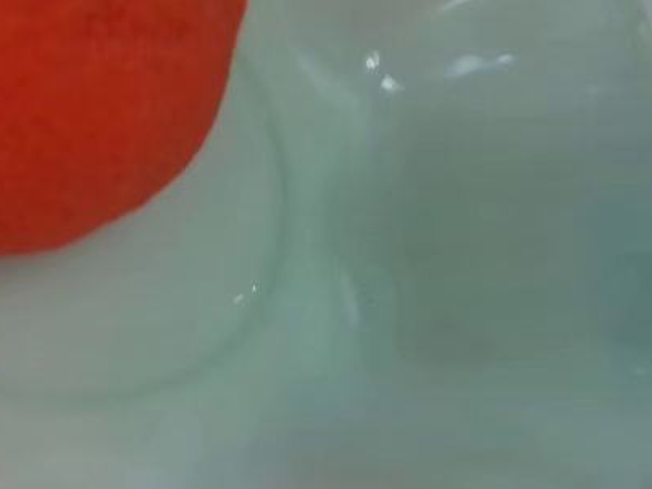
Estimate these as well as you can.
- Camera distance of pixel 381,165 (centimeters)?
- 22.5 cm.
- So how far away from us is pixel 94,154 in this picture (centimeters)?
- 13.9 cm.
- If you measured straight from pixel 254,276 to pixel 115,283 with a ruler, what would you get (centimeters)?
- 2.9 cm.
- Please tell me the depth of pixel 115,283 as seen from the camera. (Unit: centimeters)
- 18.0 cm.
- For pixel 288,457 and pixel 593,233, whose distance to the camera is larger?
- Pixel 593,233.
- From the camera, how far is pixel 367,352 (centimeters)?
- 20.8 cm.
